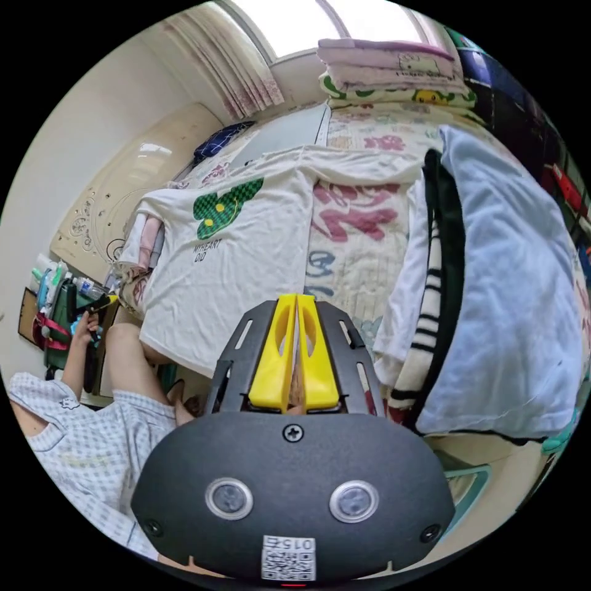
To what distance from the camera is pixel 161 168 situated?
1.505 metres

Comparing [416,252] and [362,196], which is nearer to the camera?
[416,252]

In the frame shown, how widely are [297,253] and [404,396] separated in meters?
0.444

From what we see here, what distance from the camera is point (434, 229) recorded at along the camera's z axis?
0.306 m

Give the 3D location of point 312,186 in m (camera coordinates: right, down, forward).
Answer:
(0.075, -0.456, 0.604)

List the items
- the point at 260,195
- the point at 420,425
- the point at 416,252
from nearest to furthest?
1. the point at 420,425
2. the point at 416,252
3. the point at 260,195

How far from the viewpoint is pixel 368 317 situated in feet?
1.269

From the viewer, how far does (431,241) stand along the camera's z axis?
0.308 m

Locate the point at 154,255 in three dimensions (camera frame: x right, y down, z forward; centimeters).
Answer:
(-90.1, -29.7, 88.4)

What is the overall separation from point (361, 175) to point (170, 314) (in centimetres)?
94.8

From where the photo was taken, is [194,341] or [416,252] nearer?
[416,252]

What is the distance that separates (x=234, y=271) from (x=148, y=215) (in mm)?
966

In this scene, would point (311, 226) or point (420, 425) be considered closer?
point (420, 425)

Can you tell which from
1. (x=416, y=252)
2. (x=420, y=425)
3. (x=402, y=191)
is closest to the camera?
(x=420, y=425)

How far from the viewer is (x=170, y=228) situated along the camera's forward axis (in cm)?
92.2

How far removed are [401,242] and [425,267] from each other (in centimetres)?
12.2

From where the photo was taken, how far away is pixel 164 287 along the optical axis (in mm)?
709

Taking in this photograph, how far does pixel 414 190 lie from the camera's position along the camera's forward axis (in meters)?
0.397

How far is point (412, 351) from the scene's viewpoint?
0.844 ft

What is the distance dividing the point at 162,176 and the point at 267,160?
6.513 feet

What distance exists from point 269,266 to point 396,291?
0.348 m

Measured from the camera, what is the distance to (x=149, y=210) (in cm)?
83.9

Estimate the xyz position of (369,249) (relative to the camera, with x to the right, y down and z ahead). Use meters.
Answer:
(0.211, -0.144, 0.446)
